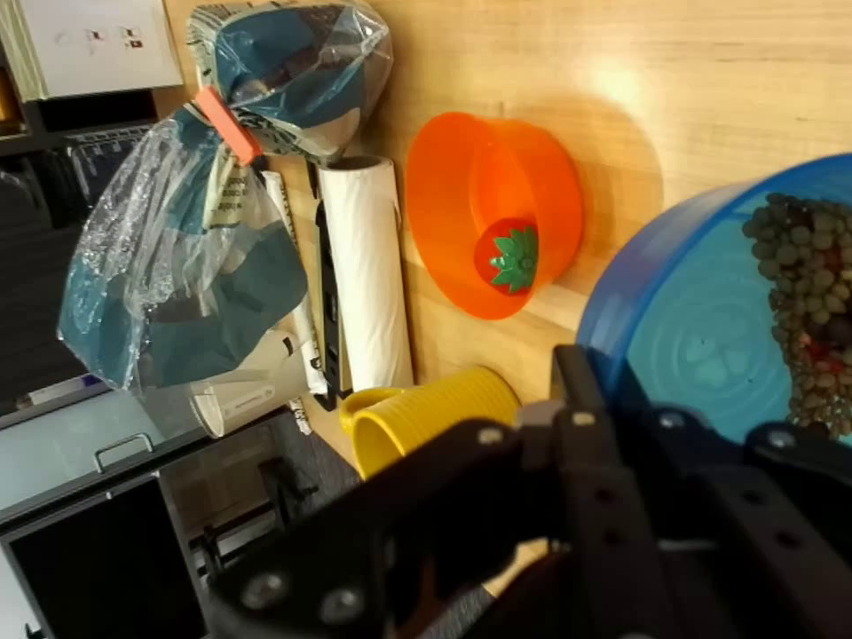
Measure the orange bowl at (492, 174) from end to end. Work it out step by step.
Real size: about 11.4 cm
Edges: (493, 119), (493, 319)
Size in pixels = 319 - 119 = 200 px
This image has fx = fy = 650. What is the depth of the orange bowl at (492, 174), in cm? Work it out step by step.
Distance from the camera = focal length * real size / size in pixels = 650 * 11.4 / 200 = 37.0 cm
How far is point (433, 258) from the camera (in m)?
0.415
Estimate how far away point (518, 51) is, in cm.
36.2
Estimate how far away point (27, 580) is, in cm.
318.6
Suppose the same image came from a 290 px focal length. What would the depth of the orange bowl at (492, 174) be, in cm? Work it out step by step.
Distance from the camera = focal length * real size / size in pixels = 290 * 11.4 / 200 = 16.5 cm
